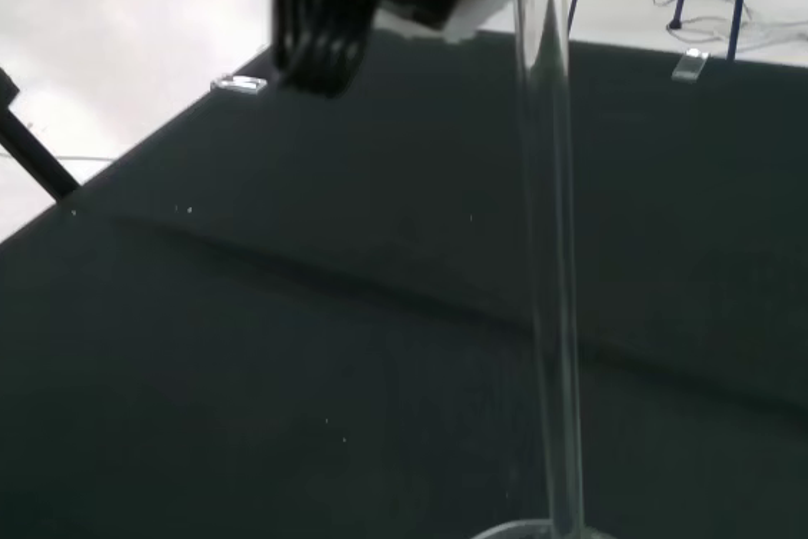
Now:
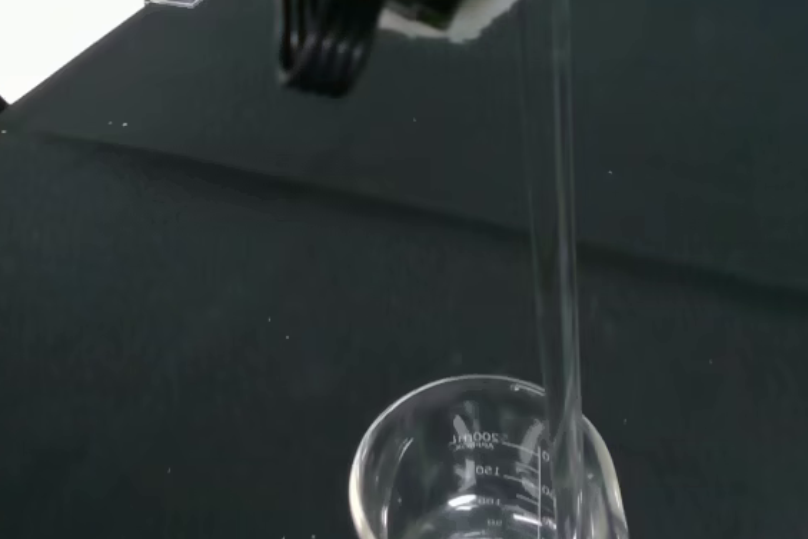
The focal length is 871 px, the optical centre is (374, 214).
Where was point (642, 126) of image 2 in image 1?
[698, 235]
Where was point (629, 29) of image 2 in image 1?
[684, 132]
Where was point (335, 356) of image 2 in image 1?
[392, 463]
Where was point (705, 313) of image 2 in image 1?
[763, 438]
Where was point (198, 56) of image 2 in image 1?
[260, 143]
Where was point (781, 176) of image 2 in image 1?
out of view
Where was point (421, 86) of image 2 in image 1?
[477, 183]
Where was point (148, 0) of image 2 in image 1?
[213, 84]
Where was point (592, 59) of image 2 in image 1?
[647, 162]
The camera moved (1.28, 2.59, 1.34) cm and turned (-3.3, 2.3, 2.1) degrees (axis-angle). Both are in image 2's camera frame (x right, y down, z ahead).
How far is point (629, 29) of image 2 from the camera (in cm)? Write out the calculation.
In image 1: (684, 132)
Lens distortion: small
With the camera's turn undone = (684, 132) rotated by (3.3, -2.3, -2.1) degrees = (643, 72)
Disparity in y = 72 - 29 = 43 px
Pixels from centre = 72 - 214 = -142 px
Depth = (focal length × move down - pixels from centre × move ahead) / disparity = (871 × 2.59 - (-142) × 1.34) / 43 = (2255.89 - (-190.28)) / 43 = 2446.17 / 43 = 56.9 cm
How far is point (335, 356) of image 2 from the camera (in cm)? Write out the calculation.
In image 1: (392, 463)
Lens distortion: small
With the camera's turn undone = (392, 463) rotated by (3.3, -2.3, -2.1) degrees = (365, 409)
Disparity in y = 409 - 356 = 53 px
Pixels from centre = 409 - 214 = 195 px
Depth = (focal length × move down - pixels from centre × move ahead) / disparity = (871 × 2.59 - 195 × 1.34) / 53 = (2255.89 - 261.3) / 53 = 1994.59 / 53 = 37.6 cm
